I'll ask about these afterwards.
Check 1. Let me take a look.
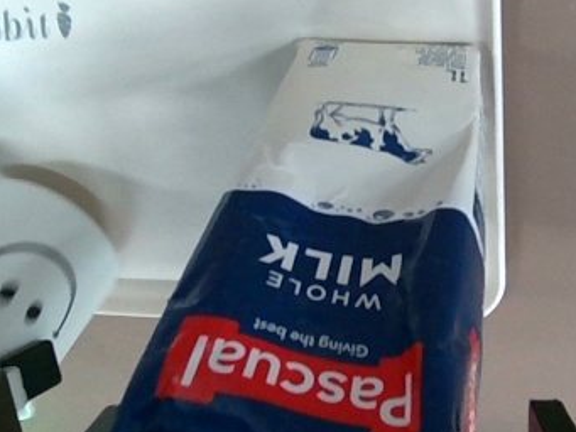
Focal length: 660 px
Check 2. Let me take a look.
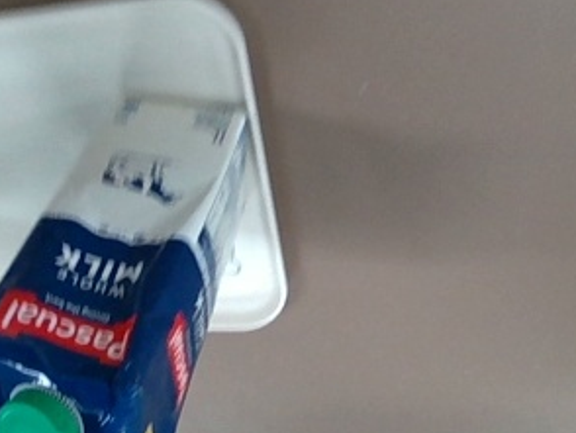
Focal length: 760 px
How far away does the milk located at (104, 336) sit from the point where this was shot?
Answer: 27.2 cm
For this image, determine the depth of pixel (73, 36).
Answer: 39.7 cm
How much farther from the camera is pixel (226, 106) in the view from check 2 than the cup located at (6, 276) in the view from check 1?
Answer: 8.1 cm
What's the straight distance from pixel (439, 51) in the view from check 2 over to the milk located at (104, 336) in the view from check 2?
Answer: 21.8 cm
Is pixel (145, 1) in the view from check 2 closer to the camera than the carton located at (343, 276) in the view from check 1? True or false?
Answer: false
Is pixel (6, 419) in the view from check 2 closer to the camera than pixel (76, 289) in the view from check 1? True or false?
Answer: true
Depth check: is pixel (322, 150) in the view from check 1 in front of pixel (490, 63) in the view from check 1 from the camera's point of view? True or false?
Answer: true
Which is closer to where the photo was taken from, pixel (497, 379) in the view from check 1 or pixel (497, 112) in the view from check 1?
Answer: pixel (497, 112) in the view from check 1
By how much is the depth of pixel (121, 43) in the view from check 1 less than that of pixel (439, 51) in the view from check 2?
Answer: 7.7 cm
